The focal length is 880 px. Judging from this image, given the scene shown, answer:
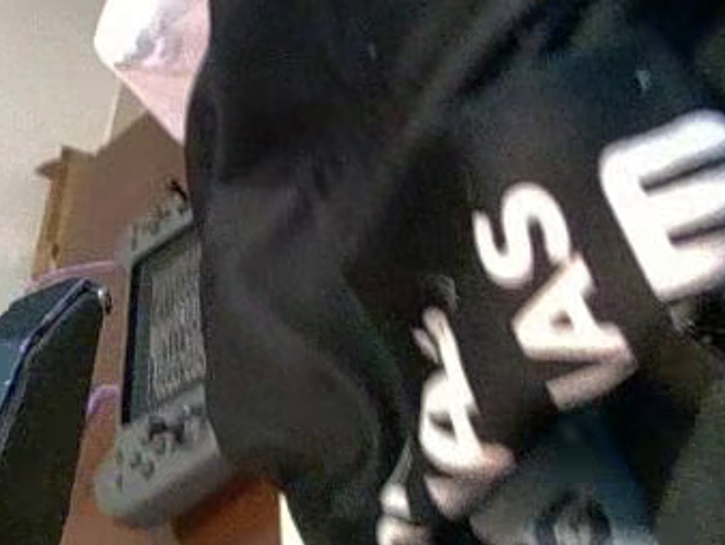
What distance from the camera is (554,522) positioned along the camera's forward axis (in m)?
0.11

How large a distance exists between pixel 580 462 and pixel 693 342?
0.03m

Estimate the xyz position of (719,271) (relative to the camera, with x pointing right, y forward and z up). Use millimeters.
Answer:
(34, 86, 0)

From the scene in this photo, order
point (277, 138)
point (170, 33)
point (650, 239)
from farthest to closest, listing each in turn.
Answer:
point (170, 33)
point (277, 138)
point (650, 239)

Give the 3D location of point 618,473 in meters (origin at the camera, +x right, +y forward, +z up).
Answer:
(0.030, 0.110, -0.024)

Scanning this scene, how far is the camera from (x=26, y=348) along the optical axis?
0.09 metres

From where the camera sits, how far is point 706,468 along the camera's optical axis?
0.09m

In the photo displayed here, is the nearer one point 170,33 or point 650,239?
point 650,239

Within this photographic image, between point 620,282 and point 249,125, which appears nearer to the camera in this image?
point 620,282

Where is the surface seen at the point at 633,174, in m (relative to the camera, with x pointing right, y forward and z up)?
(0.025, 0.083, 0.009)

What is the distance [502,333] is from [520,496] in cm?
3.0

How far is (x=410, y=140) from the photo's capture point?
0.340ft

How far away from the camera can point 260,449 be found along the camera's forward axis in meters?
0.17

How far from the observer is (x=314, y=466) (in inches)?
6.16

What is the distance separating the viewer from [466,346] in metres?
0.10

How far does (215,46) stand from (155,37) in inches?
14.76

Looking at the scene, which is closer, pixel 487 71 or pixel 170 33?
pixel 487 71

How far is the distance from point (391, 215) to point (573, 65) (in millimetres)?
31

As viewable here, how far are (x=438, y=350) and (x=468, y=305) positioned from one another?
1.0cm

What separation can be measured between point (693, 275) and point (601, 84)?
2.0 cm

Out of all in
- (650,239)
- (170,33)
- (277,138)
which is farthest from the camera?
(170,33)

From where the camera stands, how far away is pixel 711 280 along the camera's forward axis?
0.09 metres

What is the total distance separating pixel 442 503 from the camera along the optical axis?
0.384ft
